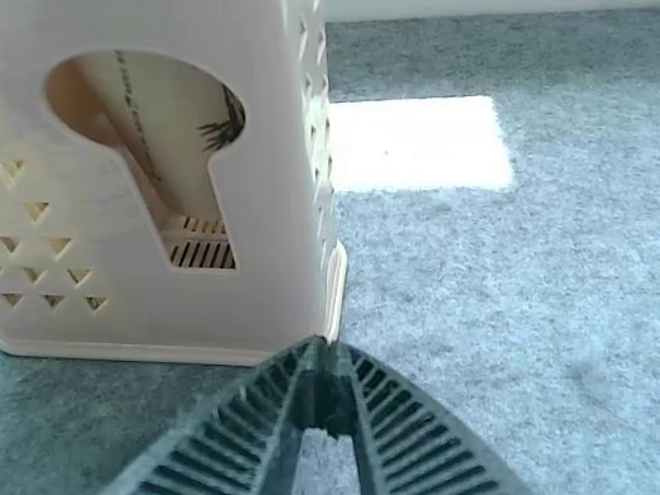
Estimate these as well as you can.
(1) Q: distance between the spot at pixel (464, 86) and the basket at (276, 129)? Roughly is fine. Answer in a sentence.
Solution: Taking depth into account, the spot at pixel (464, 86) and the basket at (276, 129) are 25 cm apart.
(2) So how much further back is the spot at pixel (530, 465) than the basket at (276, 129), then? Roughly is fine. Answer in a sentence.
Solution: Subtracting the depth of the basket at (276, 129) from that of the spot at pixel (530, 465) gives 5 cm.
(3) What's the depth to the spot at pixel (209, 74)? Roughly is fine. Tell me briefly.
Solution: The depth of the spot at pixel (209, 74) is 14 cm.
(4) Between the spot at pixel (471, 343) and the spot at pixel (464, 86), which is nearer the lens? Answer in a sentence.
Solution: For the spot at pixel (464, 86) versus the spot at pixel (471, 343), closer to the camera is the spot at pixel (471, 343).
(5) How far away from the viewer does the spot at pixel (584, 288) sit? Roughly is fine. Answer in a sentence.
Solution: The spot at pixel (584, 288) is at a depth of 24 cm.
